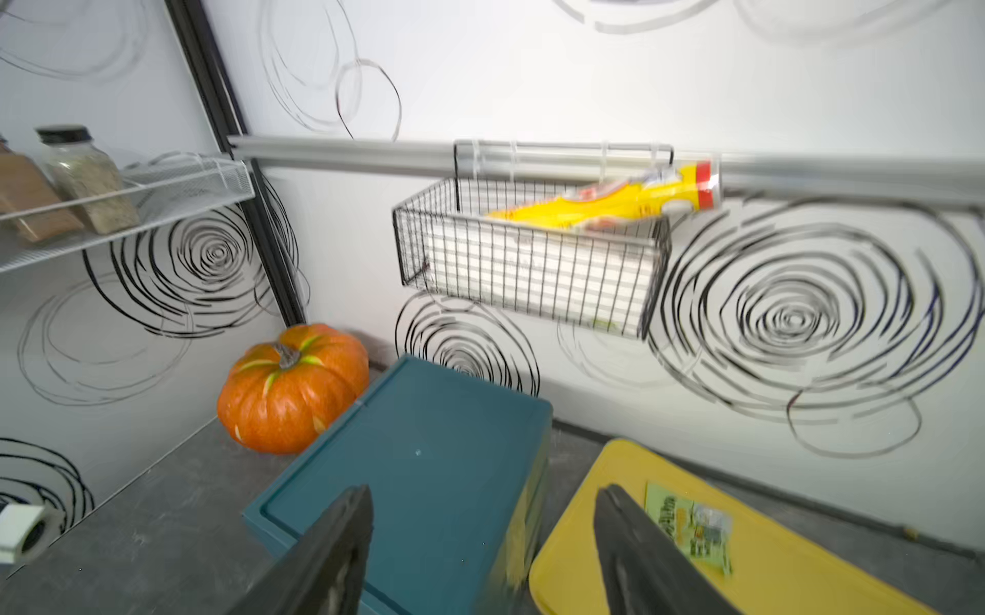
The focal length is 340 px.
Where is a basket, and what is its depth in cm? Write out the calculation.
Pixel: (579, 278)
Opposite edges: (392, 212), (663, 275)
Size in pixels = sqrt((663 - 392)**2 + (275 - 212)**2) = 278 px
True size ~ 26.4 cm
Depth = focal length * true size / size in pixels = 340 * 26.4 / 278 = 32.3 cm
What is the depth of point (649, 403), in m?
0.548
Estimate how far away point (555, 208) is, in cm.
34.9
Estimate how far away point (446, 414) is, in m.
0.333
